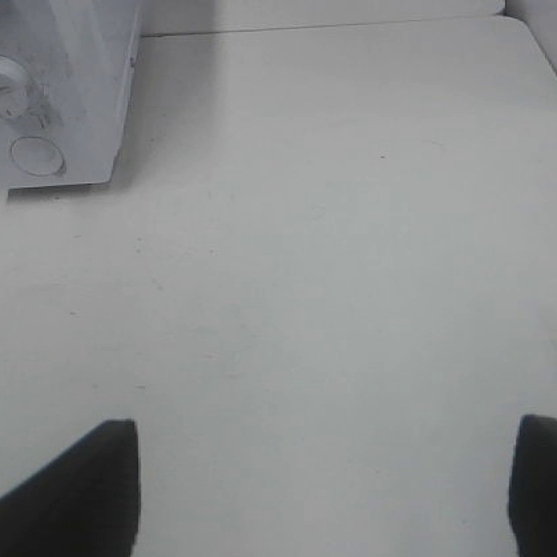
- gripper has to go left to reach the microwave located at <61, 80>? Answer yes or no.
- yes
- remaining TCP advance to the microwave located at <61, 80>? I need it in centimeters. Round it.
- about 37 centimeters
